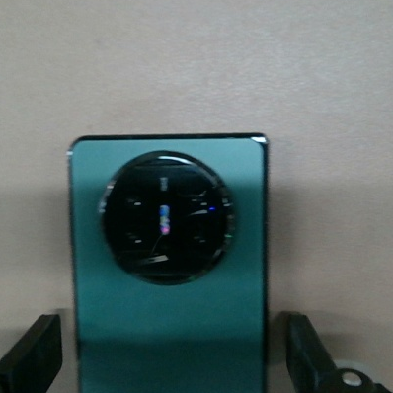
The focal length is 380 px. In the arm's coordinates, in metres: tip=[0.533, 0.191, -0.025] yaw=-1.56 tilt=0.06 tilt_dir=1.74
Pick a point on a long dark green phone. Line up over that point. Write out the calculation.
Long dark green phone: pixel (168, 334)
Going straight down, the gripper lands at: (174, 323)
Offset right in the picture: about 0.002 m
Offset up in the picture: about 0.010 m, ignoring height (the point only appears below the landing spot because of the viewpoint)
Picture right, in the arm's axes = (cos(yaw), sin(yaw)) = (cos(-1.56), sin(-1.56)) = (0.011, -1.000)
Picture up, in the arm's axes = (-sin(yaw), cos(yaw)) = (1.000, 0.011)
Move = offset right * picture right + offset up * picture up = 0.002 * (0.011, -1.000) + 0.010 * (1.000, 0.011) = (0.010, -0.002) m
Goal = tip + move = (0.533, 0.191) + (0.010, -0.002) = (0.543, 0.189) m
Distance to move = sqrt(0.010^2 + (-0.002)^2) = 0.010 m
Lined up already (within 0.02 m)? 0.010 < 0.02, so yes
